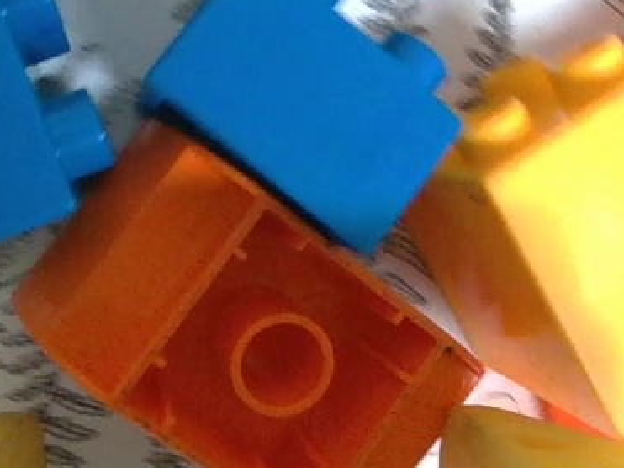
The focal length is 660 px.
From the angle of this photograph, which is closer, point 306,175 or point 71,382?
point 306,175

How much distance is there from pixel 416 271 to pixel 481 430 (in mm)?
31

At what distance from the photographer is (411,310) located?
0.282 feet

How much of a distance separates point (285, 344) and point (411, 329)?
0.055 feet

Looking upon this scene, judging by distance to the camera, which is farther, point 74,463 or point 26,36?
point 74,463

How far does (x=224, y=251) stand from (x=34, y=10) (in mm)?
35

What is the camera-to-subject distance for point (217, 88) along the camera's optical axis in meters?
0.067

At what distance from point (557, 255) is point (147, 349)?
49 millimetres

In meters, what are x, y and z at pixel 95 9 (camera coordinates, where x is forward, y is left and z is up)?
(0.091, 0.032, 0.033)

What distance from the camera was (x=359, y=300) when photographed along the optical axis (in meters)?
0.090

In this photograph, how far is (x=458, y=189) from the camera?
8.5 cm

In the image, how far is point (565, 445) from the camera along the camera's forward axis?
3.24 inches

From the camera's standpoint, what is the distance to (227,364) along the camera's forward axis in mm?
83

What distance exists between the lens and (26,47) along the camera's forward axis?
72 mm

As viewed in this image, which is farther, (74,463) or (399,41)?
(74,463)

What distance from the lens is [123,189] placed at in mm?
78

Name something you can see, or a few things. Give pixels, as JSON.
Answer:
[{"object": "orange brick", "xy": [248, 351]}]

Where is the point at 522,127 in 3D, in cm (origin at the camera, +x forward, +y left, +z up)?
(8.2, -2.5, 1.3)
